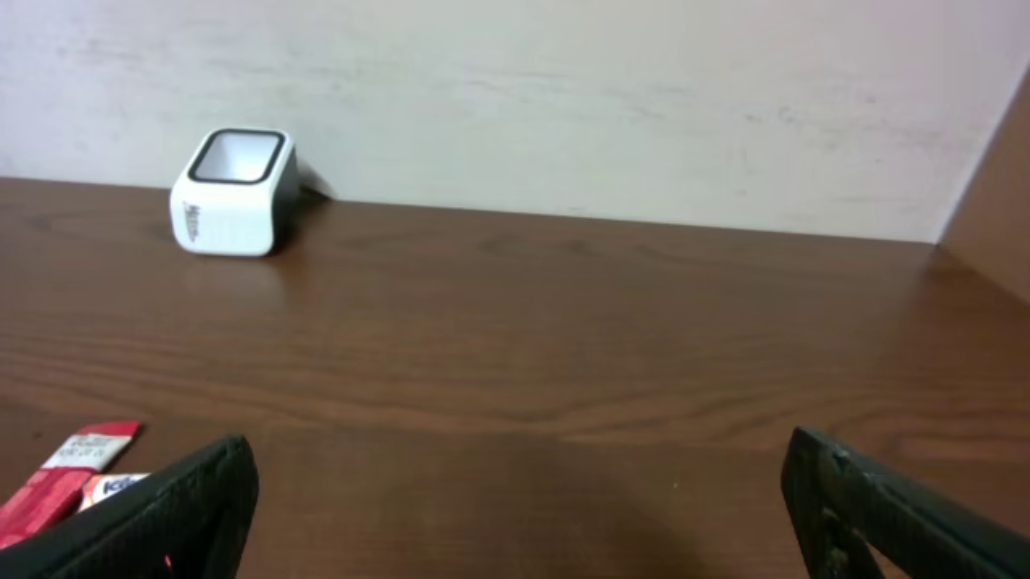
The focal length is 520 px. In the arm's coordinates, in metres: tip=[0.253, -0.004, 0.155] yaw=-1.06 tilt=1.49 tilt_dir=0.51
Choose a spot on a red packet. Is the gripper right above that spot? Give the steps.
Red packet: at (44, 500)
Where the gripper would land: below the image
Gap right in the image ≈ -0.216 m
Gap up in the image ≈ 0.099 m
Image right, in the arm's axes = (cos(yaw), sin(yaw)) = (cos(-1.06), sin(-1.06)) = (0.489, -0.872)
Image up, in the arm's axes = (-sin(yaw), cos(yaw)) = (0.872, 0.489)
Move = gap right · image right + gap up · image up = -0.216 · (0.489, -0.872) + 0.099 · (0.872, 0.489) = (-0.019, 0.237) m
New position = tip + move = (0.253, -0.004) + (-0.019, 0.237) = (0.234, 0.233) m
Distance to move = √((-0.019)² + 0.237²) = 0.238 m
Lined up (within 0.02 m)? 0.238 ≥ 0.02, so no
